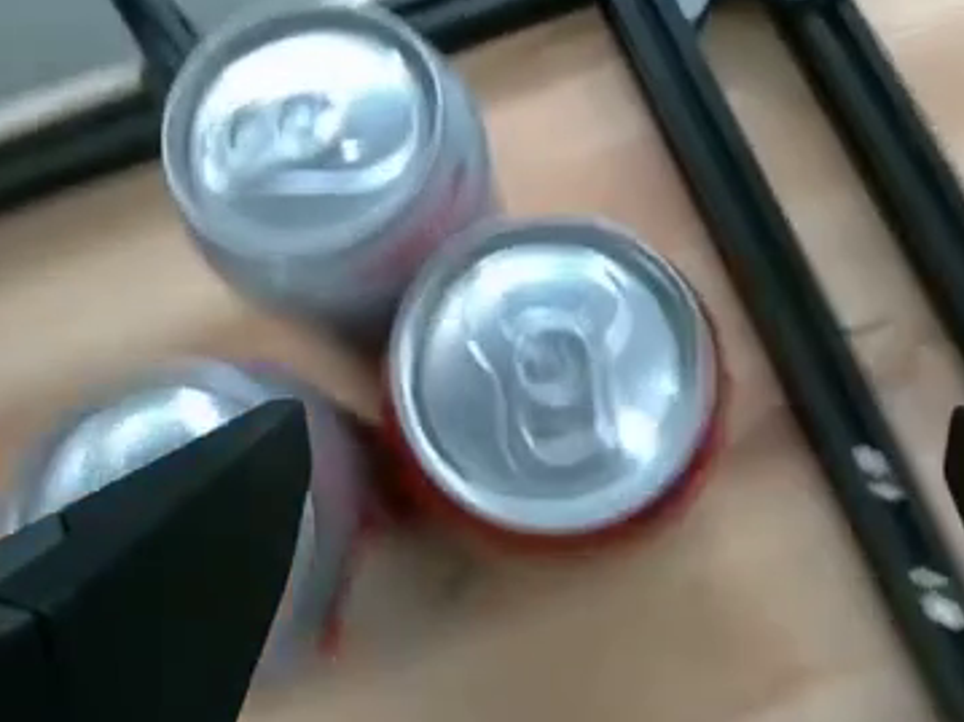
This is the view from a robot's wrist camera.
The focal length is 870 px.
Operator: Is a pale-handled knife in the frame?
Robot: no
Operator: How far to go forward till I'm level with the black frame rail at (820, 315)?
Robot: Still 14.2 cm.
